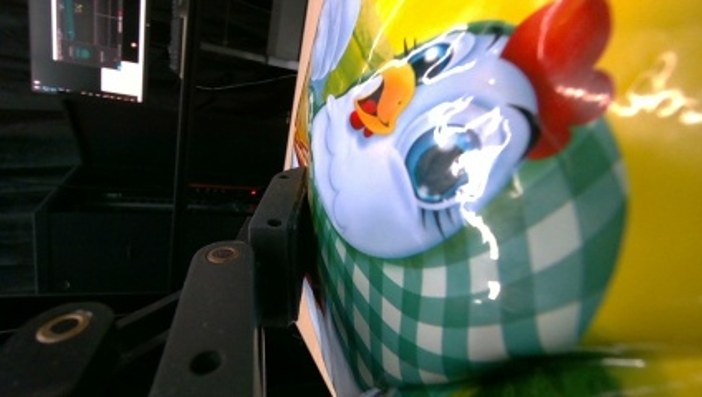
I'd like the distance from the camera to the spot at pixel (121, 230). 147 cm
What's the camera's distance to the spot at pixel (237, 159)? 194 cm
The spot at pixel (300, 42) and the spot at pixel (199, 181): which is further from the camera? the spot at pixel (199, 181)
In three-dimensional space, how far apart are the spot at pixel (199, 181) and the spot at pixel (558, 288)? 210 cm
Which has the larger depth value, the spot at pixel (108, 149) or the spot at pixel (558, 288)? the spot at pixel (108, 149)
